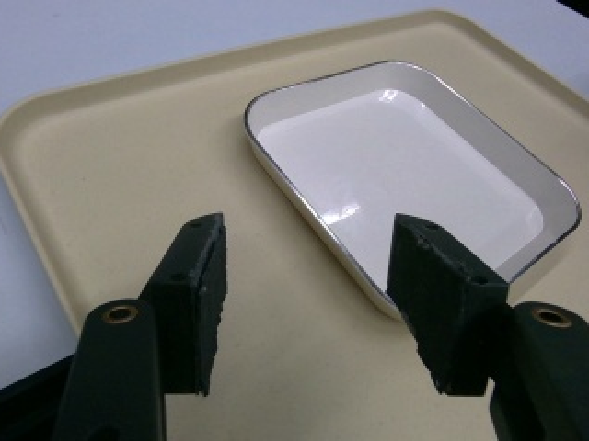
[request] I want to know how far the dish near [409, 173] is from the camera. Answer in centimeters. Answer in JSON.
[reply] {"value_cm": 24.4}
[request] Distance of pixel [102, 203] from the lens? Answer in centimeters. Answer in JSON.
[reply] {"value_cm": 18.4}
[request] Tell me the distance between pixel [376, 70] and the dish near [409, 173]. Answer in centimeters. Answer in JSON.
[reply] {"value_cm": 8.1}
[request] What's the camera's distance to pixel [100, 364]? Answer in centimeters. Answer in JSON.
[reply] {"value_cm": 5.5}
[request] How far is pixel [113, 182] from me, looking through this camera? Answer in centimeters. Answer in JSON.
[reply] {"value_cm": 19.2}
[request] Tell me the distance from the viewpoint to pixel [365, 50]. Answer in centimeters. Answer in JSON.
[reply] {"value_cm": 31.2}
[request] Estimate the real-world distance between pixel [560, 276] and pixel [481, 96]. Answer in centimeters. Answer in JSON.
[reply] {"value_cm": 15.5}
